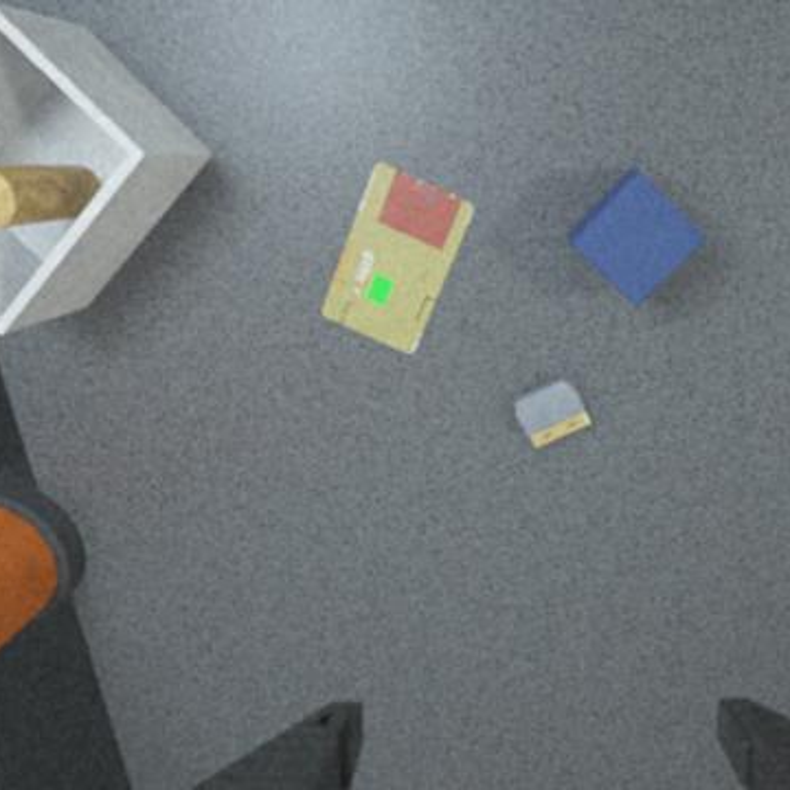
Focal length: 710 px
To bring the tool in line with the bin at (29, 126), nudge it left.
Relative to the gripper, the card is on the left.
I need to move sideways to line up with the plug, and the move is 0.024 m right.
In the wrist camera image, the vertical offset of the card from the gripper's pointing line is 0.104 m up.
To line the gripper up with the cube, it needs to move 0.055 m right.
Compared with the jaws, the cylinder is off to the left.
